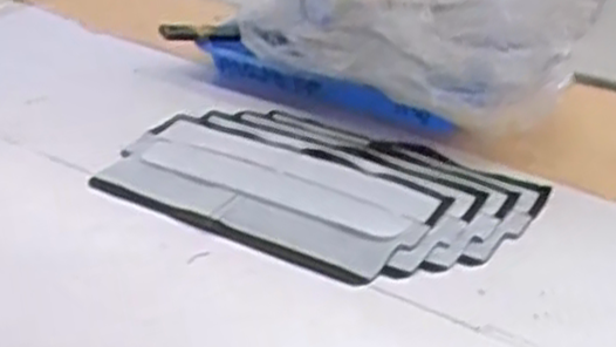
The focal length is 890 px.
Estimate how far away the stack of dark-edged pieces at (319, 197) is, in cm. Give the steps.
Edges: (92, 180), (549, 194)
Real size ≈ 33.8 cm
Size in pixels = √((549 - 92)² + (194 - 180)²) = 457 px
Depth = focal length · real size / size in pixels = 890 · 33.8 / 457 = 65.8 cm
